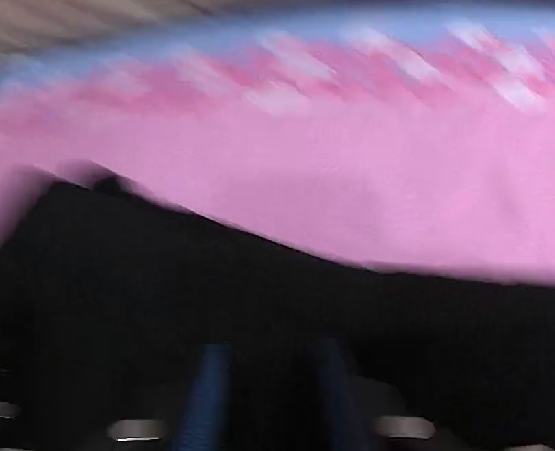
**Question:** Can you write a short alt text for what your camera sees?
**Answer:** A blurry close-up of a black item on a pink surface with a checked pink-and-white border and a blue edge.

**Question:** Of the surface at (401, 246) and the surface at (27, 285), is the latter farther from the camera? Yes or no?
**Answer:** No

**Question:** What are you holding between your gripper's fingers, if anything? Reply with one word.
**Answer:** Nothing

**Question:** Report the depth difference of the surface at (205, 150) with respect to the surface at (355, 330). [centimetres] Answer in a sentence.
**Answer:** Measured from the camera, the surface at (205, 150) sits behind the surface at (355, 330) by 16.2 cm.

**Question:** camera to the surface at (389, 95) distance pls
[centimetres] Answer in a sentence.
**Answer:** In this image, the depth of the surface at (389, 95) is roughly 29.9 cm.

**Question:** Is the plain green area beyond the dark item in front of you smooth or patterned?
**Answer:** It's pink, not green, and mostly plain.

**Question:** So how far away from us is the point at (343, 303) in this picture (centimetres)? Answer in a sentence.
**Answer:** Seen from the camera, the point at (343, 303) lies at a depth of 14.1 cm.

